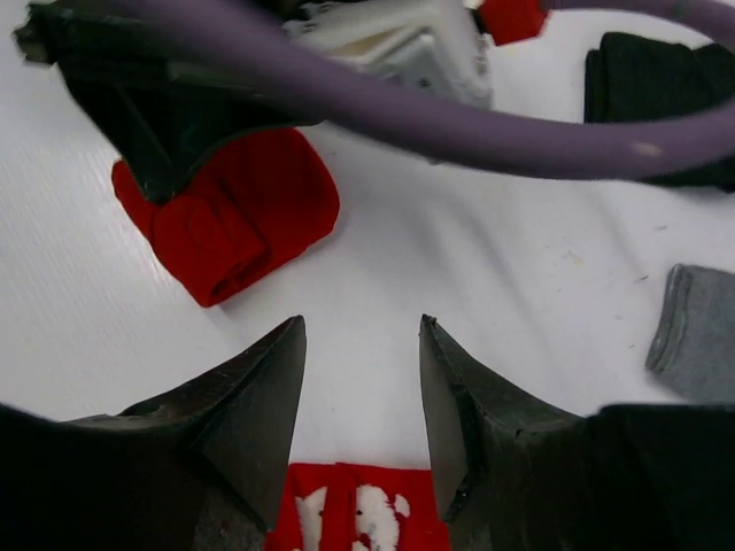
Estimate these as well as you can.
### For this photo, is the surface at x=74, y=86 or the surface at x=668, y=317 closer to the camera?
the surface at x=74, y=86

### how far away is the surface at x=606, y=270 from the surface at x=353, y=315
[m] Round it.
roughly 0.16 m

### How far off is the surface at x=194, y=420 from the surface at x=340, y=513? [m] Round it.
roughly 0.21 m

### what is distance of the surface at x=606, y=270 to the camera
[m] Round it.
roughly 0.28 m

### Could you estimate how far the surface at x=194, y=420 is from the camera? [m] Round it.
roughly 0.07 m

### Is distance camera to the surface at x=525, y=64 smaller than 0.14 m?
no

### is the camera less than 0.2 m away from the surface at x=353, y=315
no

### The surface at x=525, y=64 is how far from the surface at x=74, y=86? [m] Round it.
roughly 0.25 m

